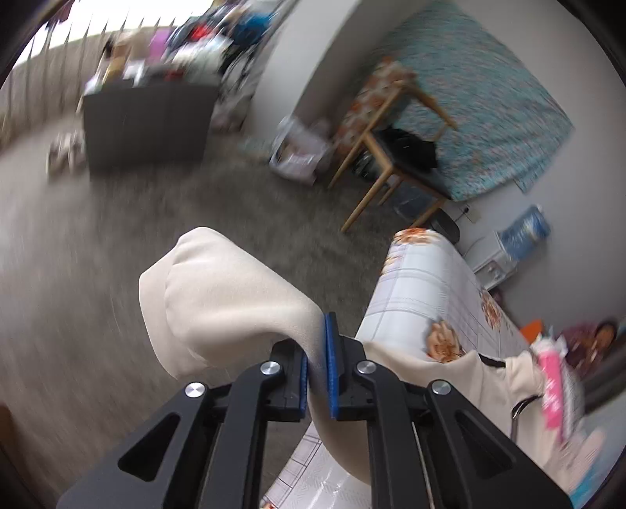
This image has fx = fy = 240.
Operator: Give an estimate of the distance between the spot at <360, 372> and the spot at <511, 184>. In inches, please.
Robot: 71.6
Operator: Give an estimate of the distance between the spot at <337, 176> and the spot at <462, 381>. In inches, please.
Robot: 45.9
Operator: Give an estimate of the distance between the spot at <263, 60> and the spot at <517, 317>. In inches, please.
Robot: 109.1
Operator: Going by depth from the camera, is the spot at <462, 381> the nearer one relative to the spot at <263, 60>? (Y/N)
Robot: Y.
